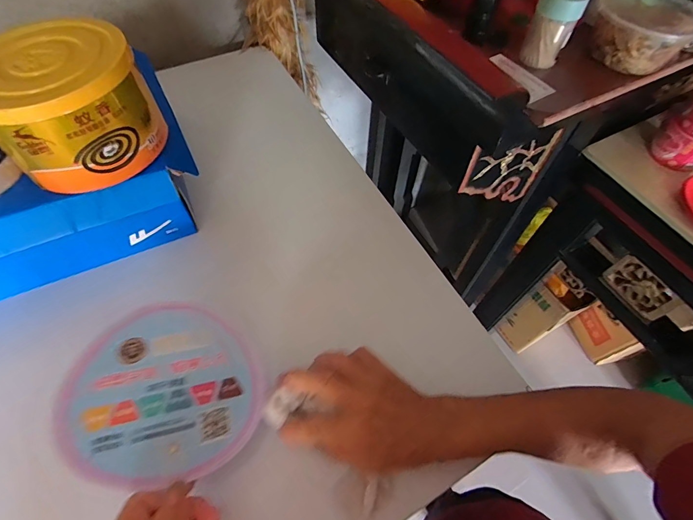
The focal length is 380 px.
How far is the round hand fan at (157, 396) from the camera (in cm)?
33.4
